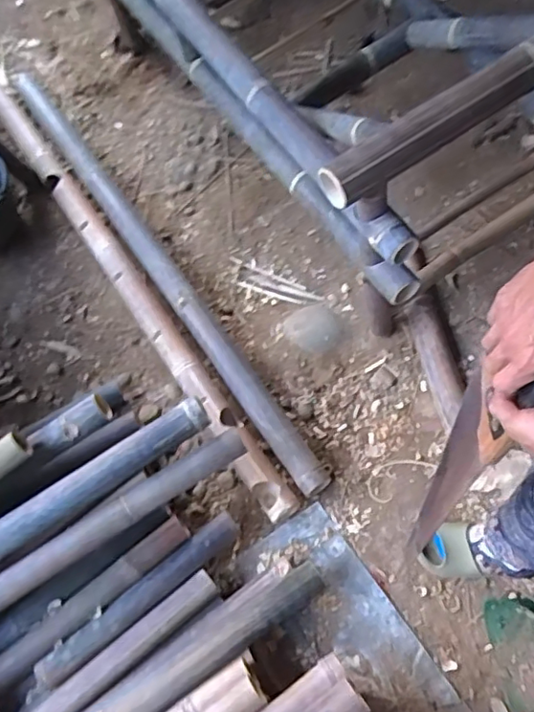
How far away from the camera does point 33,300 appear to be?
5.313ft

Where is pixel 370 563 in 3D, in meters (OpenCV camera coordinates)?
(0.221, 0.440, 1.223)

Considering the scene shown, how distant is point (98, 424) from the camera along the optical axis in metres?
1.17

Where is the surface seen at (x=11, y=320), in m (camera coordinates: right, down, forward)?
(-0.701, -0.098, 1.597)

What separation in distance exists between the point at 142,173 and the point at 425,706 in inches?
60.82

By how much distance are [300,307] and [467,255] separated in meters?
0.42

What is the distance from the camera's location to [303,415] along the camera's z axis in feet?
4.56

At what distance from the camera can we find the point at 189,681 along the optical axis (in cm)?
104.6

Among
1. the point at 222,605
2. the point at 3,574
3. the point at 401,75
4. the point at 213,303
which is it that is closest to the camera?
the point at 3,574

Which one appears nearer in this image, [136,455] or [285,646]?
[136,455]

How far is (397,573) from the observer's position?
3.967ft

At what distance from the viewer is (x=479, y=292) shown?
145.1cm

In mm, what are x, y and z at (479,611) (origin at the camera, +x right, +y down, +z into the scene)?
(432, 518, 1165)

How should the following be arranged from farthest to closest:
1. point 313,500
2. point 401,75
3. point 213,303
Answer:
1. point 401,75
2. point 213,303
3. point 313,500

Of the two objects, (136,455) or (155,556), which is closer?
(136,455)

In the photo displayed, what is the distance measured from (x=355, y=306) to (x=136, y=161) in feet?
2.71

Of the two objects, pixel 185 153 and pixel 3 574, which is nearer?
pixel 3 574

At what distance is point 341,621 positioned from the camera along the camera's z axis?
119.1 centimetres

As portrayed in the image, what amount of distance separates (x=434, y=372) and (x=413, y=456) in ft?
0.65

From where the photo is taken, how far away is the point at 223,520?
4.133 feet

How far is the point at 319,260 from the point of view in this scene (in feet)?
5.13

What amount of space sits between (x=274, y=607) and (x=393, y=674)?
280 millimetres

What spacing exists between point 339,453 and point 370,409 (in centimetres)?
13.1
